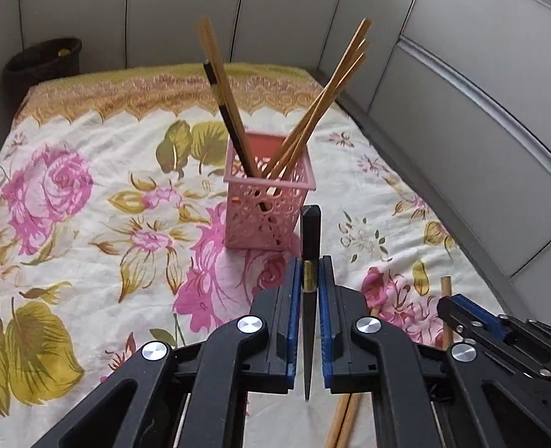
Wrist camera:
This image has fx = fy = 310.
Distance from camera: which is greater, the spot at pixel (180, 262) or the spot at pixel (528, 189)?
spot at pixel (528, 189)

Check whether the camera can see a floral cloth. Write 1 for yes and 0 for no.
1

How far is the spot at pixel (284, 43) from the spot at pixel (257, 109) (meters)? Digits only.
0.778

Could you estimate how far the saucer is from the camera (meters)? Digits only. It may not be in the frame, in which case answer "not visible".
not visible

How far does the pink basket lie from the point of view of this shot (meters)? Digits only. It may not be in the frame, in which case answer "not visible".
0.281

